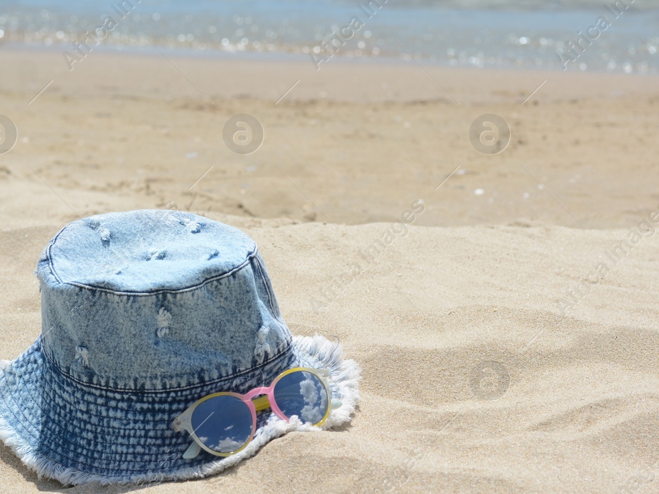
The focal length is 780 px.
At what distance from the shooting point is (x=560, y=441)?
8.36ft

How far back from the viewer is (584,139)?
6.12 m

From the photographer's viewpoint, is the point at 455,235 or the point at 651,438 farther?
the point at 455,235

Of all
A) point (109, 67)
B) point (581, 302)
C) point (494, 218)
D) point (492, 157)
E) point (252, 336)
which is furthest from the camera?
point (109, 67)

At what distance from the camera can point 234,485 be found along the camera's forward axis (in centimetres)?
241

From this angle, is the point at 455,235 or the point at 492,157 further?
the point at 492,157

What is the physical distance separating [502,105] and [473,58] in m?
1.65

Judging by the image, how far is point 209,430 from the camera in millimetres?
2460

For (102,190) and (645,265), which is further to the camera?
(102,190)

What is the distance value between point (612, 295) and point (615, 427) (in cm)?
103

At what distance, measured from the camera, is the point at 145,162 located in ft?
18.8

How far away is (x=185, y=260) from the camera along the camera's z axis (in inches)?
97.8

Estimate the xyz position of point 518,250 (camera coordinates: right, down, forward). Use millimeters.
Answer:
(989, 18, 4039)

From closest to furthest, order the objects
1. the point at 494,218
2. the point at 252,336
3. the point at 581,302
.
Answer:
the point at 252,336 → the point at 581,302 → the point at 494,218

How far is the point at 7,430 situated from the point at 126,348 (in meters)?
0.64

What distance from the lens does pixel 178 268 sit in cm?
240

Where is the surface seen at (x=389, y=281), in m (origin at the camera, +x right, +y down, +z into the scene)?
(0.28, 0.16, 3.67)

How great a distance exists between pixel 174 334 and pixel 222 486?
49 centimetres

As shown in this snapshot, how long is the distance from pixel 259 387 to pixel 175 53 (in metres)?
6.90

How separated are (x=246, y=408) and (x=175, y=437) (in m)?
0.24

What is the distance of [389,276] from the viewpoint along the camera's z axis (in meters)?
3.72

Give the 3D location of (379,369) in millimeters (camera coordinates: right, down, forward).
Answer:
(195, 476, 3027)

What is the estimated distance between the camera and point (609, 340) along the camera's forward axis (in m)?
3.08
